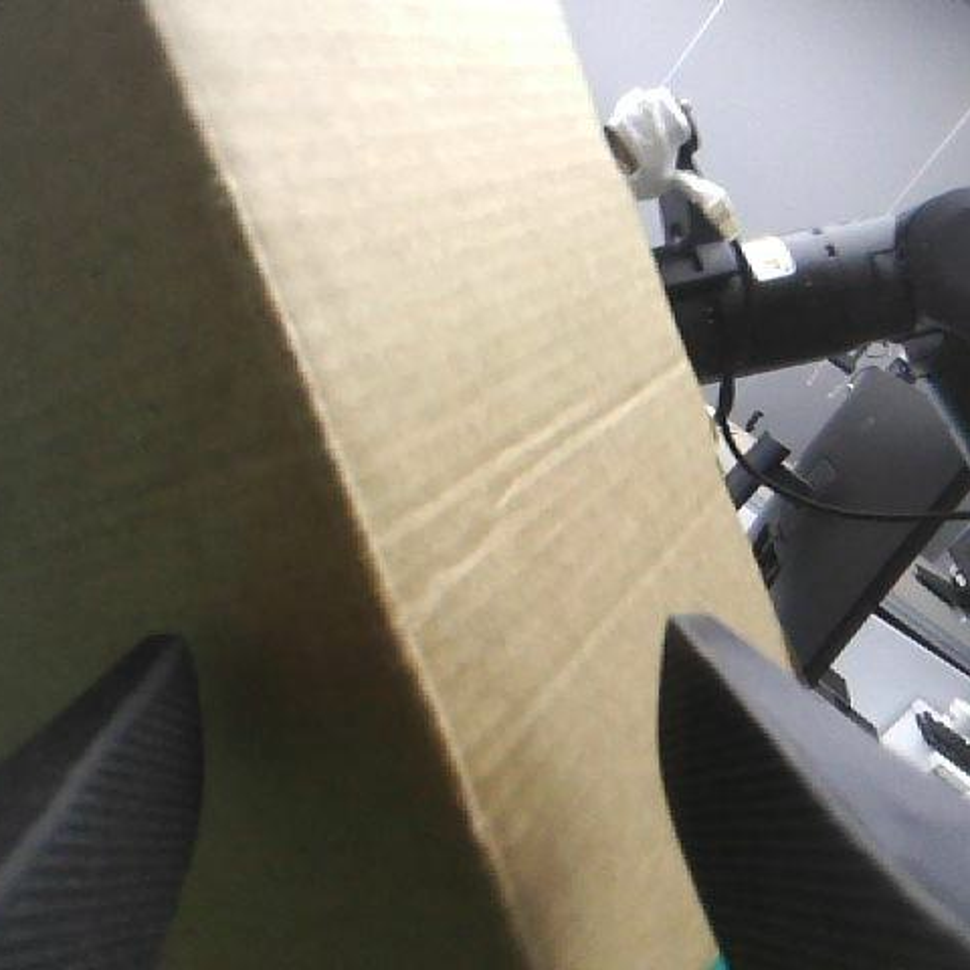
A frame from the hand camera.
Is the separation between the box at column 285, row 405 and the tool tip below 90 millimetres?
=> yep
